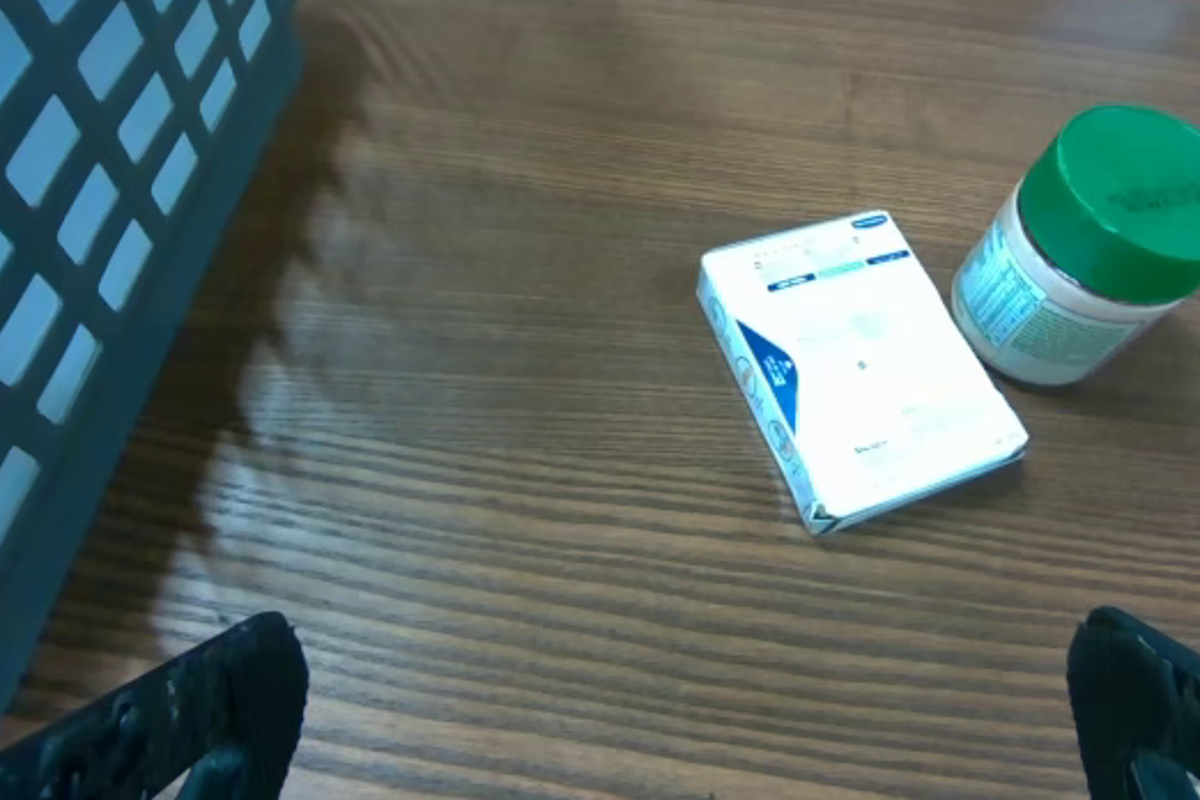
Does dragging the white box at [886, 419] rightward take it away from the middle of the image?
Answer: yes
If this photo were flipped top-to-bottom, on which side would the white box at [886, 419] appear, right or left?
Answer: right
